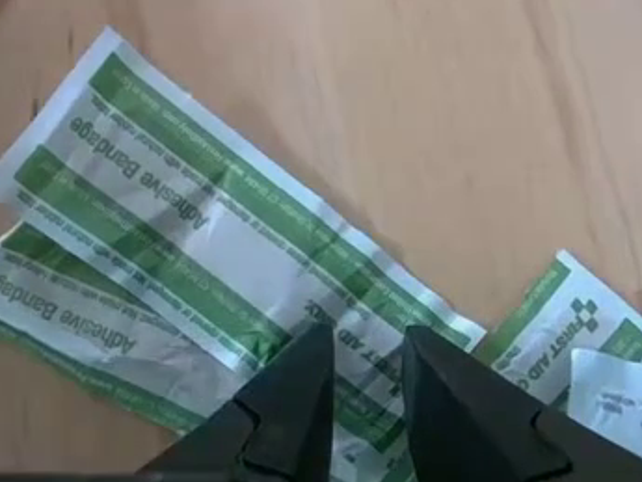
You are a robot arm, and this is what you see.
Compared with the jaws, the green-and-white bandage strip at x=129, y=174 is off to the left.
